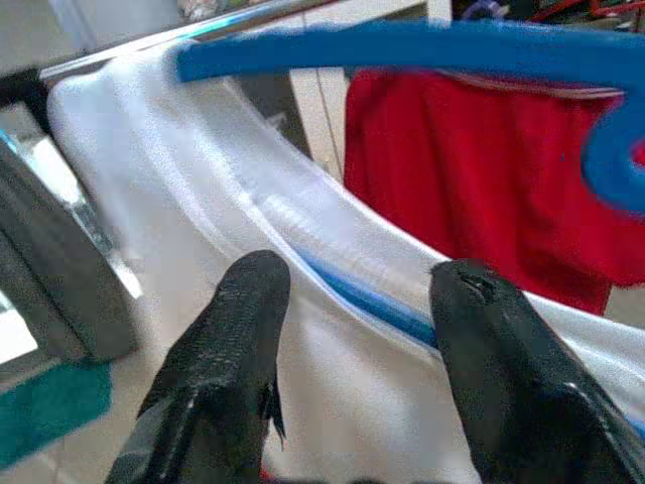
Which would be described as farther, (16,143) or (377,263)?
(16,143)

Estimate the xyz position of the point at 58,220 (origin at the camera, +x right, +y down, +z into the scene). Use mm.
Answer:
(-683, -64, 1044)

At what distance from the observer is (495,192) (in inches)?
20.85

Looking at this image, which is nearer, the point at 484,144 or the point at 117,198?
the point at 117,198

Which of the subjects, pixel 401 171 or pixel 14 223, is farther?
pixel 14 223

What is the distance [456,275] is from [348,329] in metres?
0.038

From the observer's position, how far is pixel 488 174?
1.728ft

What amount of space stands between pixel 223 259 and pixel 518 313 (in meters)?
0.082

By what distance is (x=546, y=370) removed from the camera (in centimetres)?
6.1

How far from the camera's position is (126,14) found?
3.414 feet

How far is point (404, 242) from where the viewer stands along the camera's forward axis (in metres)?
0.115

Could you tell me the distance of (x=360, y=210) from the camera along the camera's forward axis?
4.73 inches

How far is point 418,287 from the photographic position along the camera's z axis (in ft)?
0.342

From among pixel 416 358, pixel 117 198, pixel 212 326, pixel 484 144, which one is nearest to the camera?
pixel 212 326

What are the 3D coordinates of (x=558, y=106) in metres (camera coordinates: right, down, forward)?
(0.258, -0.155, 0.456)

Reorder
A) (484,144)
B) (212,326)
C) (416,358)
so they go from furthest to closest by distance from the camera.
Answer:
(484,144)
(416,358)
(212,326)

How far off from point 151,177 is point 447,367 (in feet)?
0.324

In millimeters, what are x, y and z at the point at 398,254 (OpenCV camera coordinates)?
(19, 3, 110)

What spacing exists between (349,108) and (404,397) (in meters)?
0.554

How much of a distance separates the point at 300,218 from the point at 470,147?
463 millimetres

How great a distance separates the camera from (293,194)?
0.123 m

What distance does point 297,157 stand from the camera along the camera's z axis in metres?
0.127
